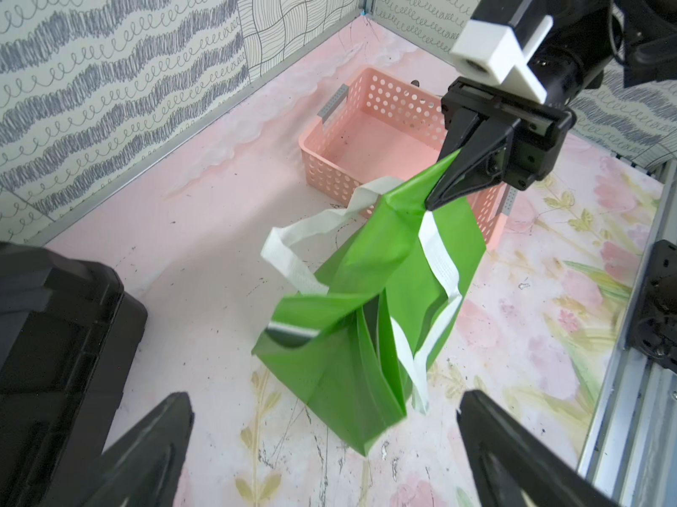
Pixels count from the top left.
- Estimate the distance between the camera and point (x=382, y=66). Reply in plain English.
- Estimated at 61.1cm.
- Estimate the distance between the camera and point (x=201, y=470). Reply in plain English.
- Estimated at 31.3cm.
- Estimate the distance between the camera and point (x=378, y=111). Reply in plain English.
- Estimated at 53.7cm.
- Estimate the distance between the camera and point (x=519, y=467). Reply in plain English.
- Estimated at 7.2cm.
- Estimate the distance between the camera and point (x=586, y=42). Reply in plain English.
- Estimated at 23.4cm.
- Estimate the distance between the camera and point (x=463, y=368). Reply in plain English.
- Estimated at 38.7cm.
- camera to point (x=383, y=139) distance pls
Reply in plain English.
- I'd say 52.7cm.
- how far is point (x=383, y=139) from point (x=586, y=42) in real life
Reply in plain English.
- Roughly 31.8cm.
